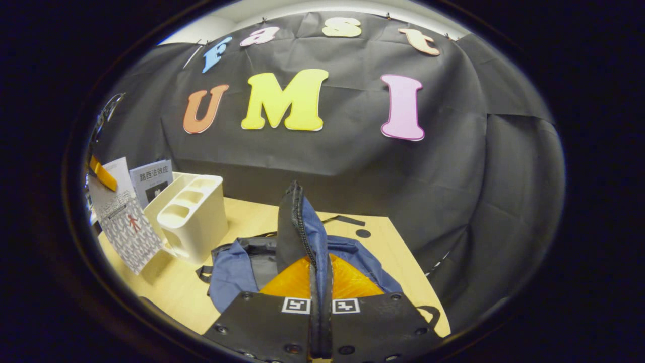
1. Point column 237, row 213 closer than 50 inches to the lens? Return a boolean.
True
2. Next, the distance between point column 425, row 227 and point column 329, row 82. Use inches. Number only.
30
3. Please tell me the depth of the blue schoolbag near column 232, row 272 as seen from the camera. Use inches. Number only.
11
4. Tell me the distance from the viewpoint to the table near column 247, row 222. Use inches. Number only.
22
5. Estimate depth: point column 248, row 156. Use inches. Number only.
25
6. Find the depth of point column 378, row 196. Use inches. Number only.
24
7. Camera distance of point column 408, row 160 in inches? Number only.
20
